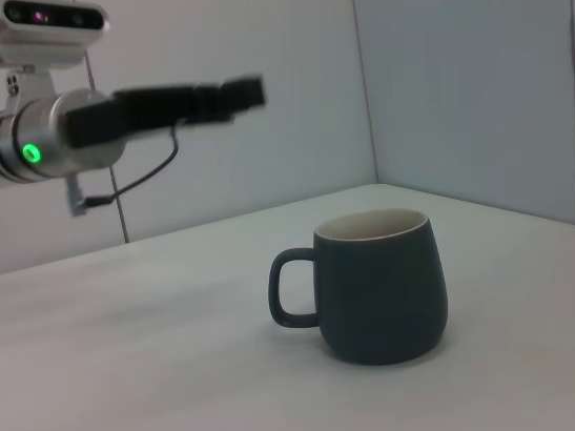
- Ignore everything else; how wide is the cup located at <382, 311>? Roughly is fine.
- 13 cm
- Give the depth of the cup located at <382, 311> relative to the camera. Roughly is fine.
- 42 cm
